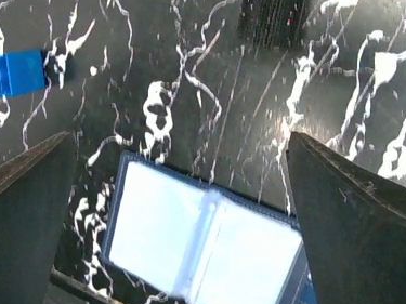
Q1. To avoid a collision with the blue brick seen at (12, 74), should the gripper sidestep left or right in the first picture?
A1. right

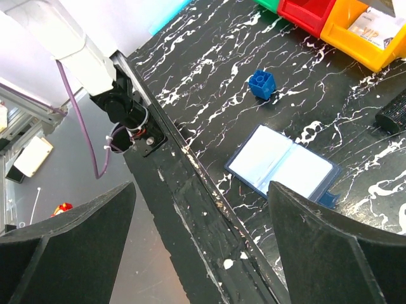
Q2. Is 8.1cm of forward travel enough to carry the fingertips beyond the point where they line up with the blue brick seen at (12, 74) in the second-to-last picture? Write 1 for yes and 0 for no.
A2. 0

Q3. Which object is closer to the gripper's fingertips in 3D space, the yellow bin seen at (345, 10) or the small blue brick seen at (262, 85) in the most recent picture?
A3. small blue brick

